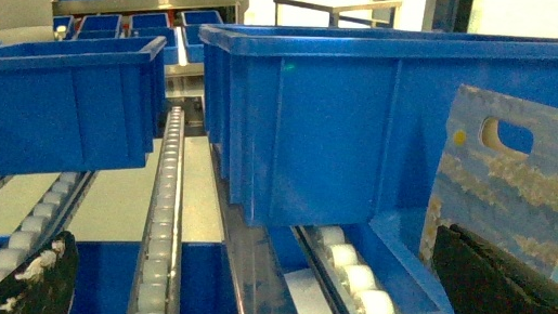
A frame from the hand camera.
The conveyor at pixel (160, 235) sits 37.1 cm from the gripper's fingertips.
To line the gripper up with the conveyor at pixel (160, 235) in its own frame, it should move 6.9 cm left and 24.4 cm down.
